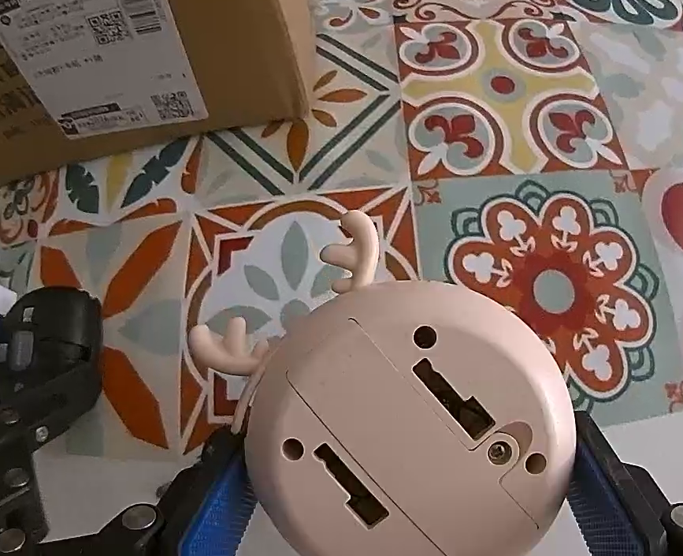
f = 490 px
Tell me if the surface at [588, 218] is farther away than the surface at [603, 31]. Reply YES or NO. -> NO
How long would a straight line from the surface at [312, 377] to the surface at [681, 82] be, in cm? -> About 23.1 centimetres
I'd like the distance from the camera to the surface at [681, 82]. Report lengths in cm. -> About 18.6 centimetres
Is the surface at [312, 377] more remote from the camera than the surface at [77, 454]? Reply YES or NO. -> NO
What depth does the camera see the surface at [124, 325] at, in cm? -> About 18.2 centimetres
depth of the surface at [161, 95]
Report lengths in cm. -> About 18.2 centimetres
